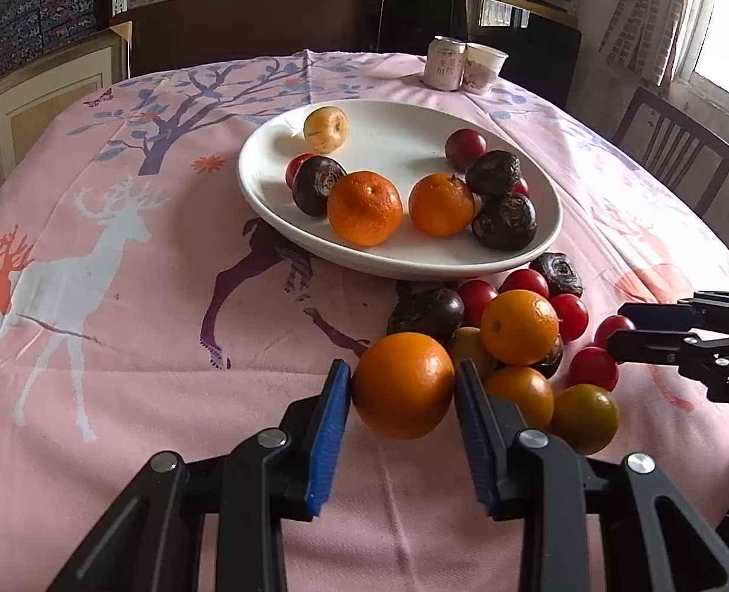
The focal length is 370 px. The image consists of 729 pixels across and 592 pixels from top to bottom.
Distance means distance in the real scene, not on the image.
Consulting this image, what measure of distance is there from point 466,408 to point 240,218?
215 mm

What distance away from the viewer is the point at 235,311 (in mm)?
201

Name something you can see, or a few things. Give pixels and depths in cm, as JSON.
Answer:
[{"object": "orange", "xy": [404, 386], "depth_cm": 11.5}]

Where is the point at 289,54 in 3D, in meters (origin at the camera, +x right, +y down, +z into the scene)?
(-0.279, -0.815, 1.031)

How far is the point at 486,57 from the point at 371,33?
794 millimetres

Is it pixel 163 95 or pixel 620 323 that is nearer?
pixel 620 323

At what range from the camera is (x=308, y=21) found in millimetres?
963

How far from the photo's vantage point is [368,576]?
113mm

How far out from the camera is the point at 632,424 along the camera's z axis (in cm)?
16.1

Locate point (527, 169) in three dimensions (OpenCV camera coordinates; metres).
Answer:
(0.149, -0.118, 0.298)

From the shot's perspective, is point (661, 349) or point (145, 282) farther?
point (145, 282)

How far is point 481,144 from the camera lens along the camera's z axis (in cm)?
30.0

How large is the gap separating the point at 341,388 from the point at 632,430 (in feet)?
0.57

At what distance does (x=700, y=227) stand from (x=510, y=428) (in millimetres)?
491

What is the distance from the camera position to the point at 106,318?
18.4 cm

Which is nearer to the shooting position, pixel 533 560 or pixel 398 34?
pixel 533 560

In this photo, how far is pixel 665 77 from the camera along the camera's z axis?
861 mm

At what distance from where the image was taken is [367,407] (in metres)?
0.12
